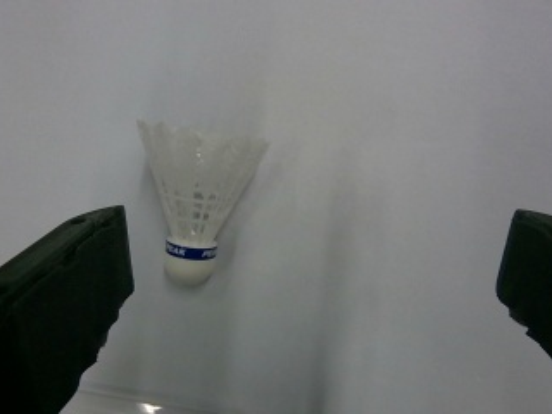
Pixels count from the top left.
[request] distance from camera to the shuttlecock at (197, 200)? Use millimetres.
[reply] 173
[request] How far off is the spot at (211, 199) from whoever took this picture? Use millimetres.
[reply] 176
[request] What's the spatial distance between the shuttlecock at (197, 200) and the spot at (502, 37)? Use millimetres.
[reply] 190
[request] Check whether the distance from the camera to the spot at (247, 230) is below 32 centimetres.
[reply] Yes.
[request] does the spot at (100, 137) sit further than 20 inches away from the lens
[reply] No.
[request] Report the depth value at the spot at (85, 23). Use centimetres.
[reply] 24.1
